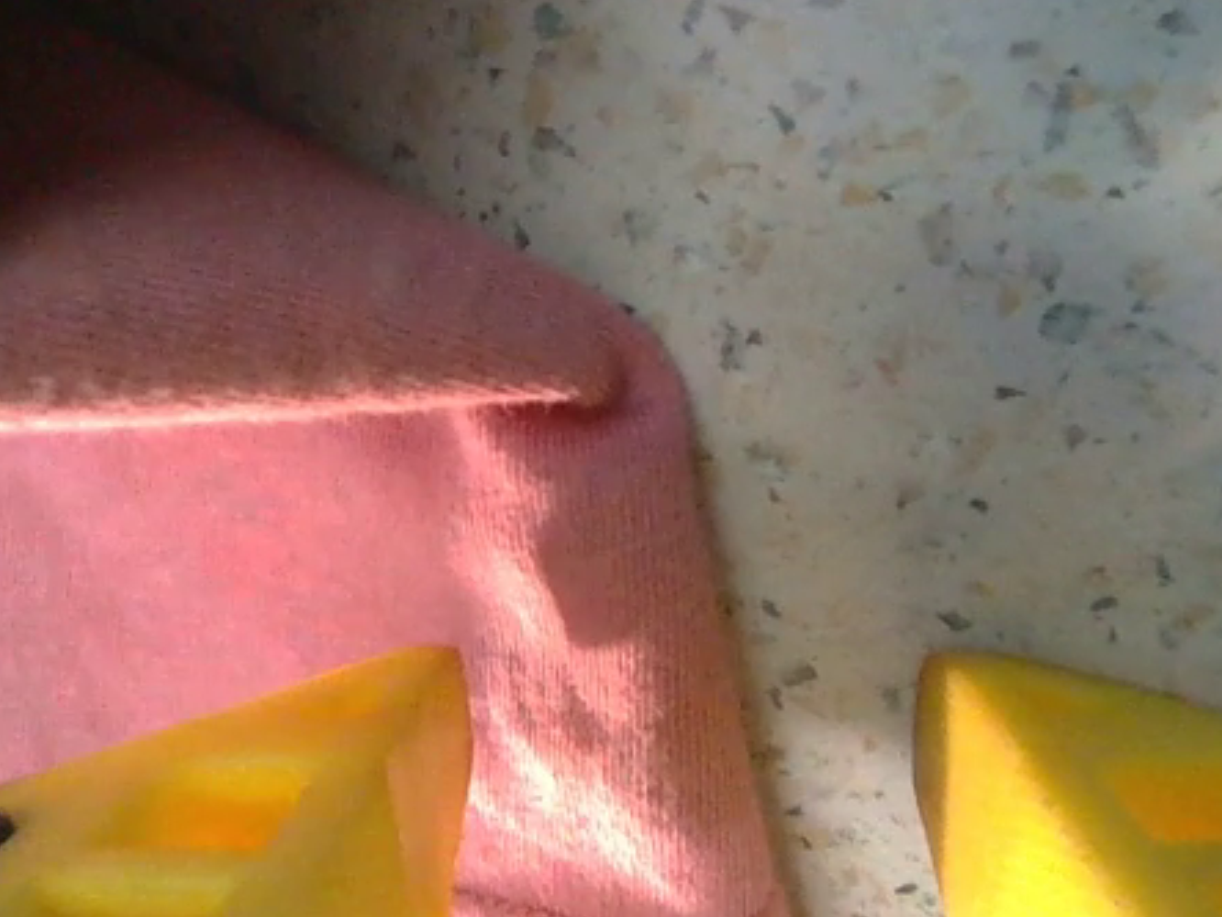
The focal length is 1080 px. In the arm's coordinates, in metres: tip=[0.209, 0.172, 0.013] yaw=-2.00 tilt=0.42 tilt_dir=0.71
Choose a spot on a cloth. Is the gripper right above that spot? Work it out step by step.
Cloth: at (243, 337)
Where the gripper would land: (704, 685)
Gap right in the image ≈ -0.028 m
Gap up in the image ≈ 0.035 m
Image right, in the arm's axes = (cos(yaw), sin(yaw)) = (cos(-2.00), sin(-2.00)) = (-0.416, -0.909)
Image up, in the arm's axes = (-sin(yaw), cos(yaw)) = (0.909, -0.416)
Move = gap right × image right + gap up × image up = -0.028 × (-0.416, -0.909) + 0.035 × (0.909, -0.416) = (0.043, 0.011) m
New position = tip + move = (0.209, 0.172) + (0.043, 0.011) = (0.252, 0.183) m
Length of the move = √(0.043² + 0.011²) = 0.044 m
Lined up (within 0.02 m)? 0.044 ≥ 0.02, so no
